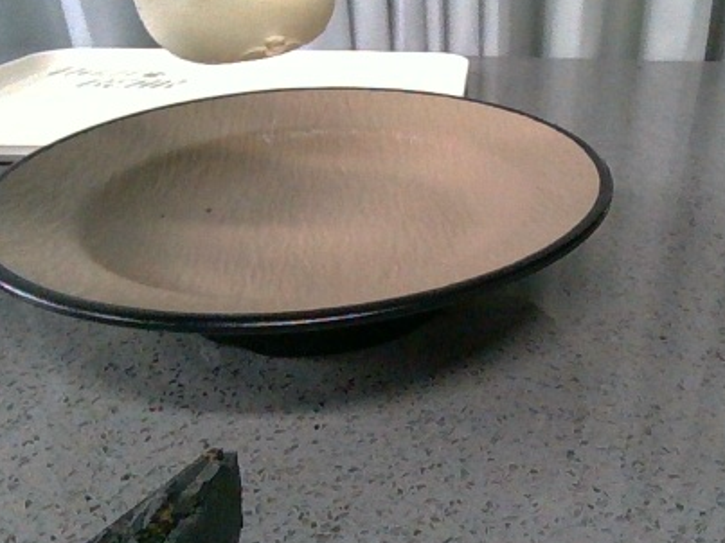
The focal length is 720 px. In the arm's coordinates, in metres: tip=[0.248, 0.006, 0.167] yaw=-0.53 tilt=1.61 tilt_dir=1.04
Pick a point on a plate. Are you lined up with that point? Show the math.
Plate: at (306, 209)
Where the gripper would land, going straight down: below the image
Gap right in the image: about -0.075 m
Gap up in the image: about 0.219 m
Image right, in the arm's axes = (cos(yaw), sin(yaw)) = (cos(-0.53), sin(-0.53)) = (0.863, -0.506)
Image up, in the arm's axes = (-sin(yaw), cos(yaw)) = (0.506, 0.863)
Move = gap right * image right + gap up * image up = -0.075 * (0.863, -0.506) + 0.219 * (0.506, 0.863) = (0.046, 0.227) m
Target = tip + move = (0.248, 0.006) + (0.046, 0.227) = (0.294, 0.233) m
Length of the move = sqrt(0.046^2 + 0.227^2) = 0.232 m
Lined up (within 0.02 m)? 0.232 >= 0.02, so no
